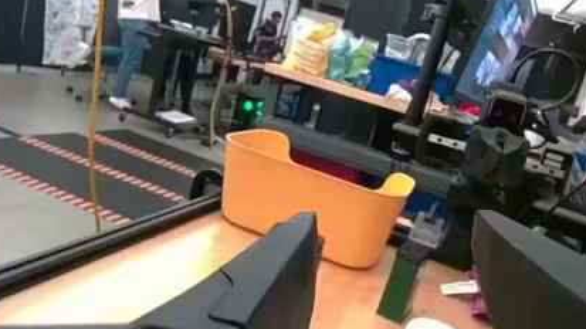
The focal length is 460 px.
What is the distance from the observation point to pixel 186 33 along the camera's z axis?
4.497m

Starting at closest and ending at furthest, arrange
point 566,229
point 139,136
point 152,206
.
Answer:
point 566,229, point 152,206, point 139,136

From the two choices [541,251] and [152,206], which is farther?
[152,206]

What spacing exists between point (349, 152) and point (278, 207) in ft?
6.315

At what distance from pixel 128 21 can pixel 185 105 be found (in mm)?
1232

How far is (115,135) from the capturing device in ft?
13.954

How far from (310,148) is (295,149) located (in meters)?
0.141

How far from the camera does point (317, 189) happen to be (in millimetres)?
619

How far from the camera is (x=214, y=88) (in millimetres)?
5953

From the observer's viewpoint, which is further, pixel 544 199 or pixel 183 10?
pixel 183 10

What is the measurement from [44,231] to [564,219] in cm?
225.8

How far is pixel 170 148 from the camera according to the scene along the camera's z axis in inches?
168.17

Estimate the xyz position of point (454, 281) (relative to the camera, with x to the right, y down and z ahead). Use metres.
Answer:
(0.246, 0.178, 0.676)

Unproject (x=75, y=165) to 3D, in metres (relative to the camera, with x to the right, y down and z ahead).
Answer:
(-1.468, 0.003, 3.328)

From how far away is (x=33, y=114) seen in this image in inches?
166.58

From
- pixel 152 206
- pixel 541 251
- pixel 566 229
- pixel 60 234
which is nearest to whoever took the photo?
pixel 541 251

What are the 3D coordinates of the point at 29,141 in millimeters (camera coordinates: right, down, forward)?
(-1900, -173, 3570)

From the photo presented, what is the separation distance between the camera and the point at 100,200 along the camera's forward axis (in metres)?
2.855

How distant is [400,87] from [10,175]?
2.326 meters

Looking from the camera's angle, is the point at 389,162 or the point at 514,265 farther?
the point at 389,162

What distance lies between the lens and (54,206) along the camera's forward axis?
104.56 inches

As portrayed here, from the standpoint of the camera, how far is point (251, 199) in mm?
663

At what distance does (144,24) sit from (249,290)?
471.2cm
